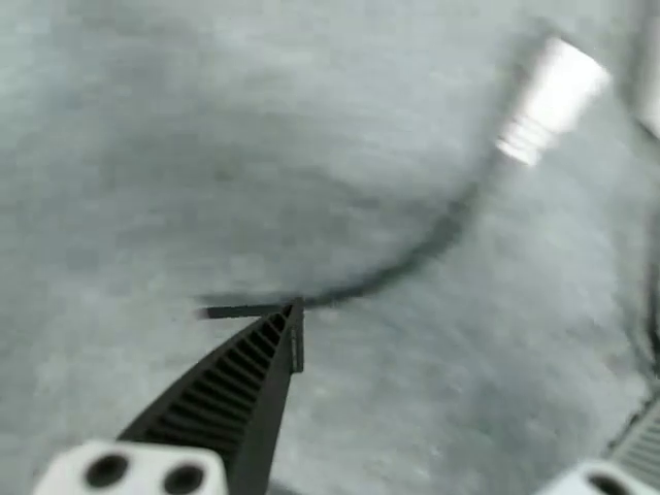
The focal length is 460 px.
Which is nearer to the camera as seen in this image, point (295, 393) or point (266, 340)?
point (266, 340)

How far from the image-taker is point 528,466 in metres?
0.160

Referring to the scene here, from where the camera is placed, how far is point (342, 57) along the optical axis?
0.567 ft

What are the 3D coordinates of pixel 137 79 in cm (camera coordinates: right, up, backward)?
(-7.0, 6.1, -17.0)

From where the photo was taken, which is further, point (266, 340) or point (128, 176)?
point (128, 176)

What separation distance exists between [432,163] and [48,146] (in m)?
0.138

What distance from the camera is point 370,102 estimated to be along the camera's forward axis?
0.563ft

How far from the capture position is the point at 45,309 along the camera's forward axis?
162 millimetres

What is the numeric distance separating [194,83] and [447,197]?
0.101 metres

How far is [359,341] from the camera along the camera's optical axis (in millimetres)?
163

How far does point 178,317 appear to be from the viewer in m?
0.163

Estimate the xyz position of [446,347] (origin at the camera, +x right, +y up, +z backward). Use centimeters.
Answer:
(4.1, -3.5, -16.3)

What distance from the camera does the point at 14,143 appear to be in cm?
16.7

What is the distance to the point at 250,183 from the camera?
0.167 m

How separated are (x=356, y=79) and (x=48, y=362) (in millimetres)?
147

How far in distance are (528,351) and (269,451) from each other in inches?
4.07
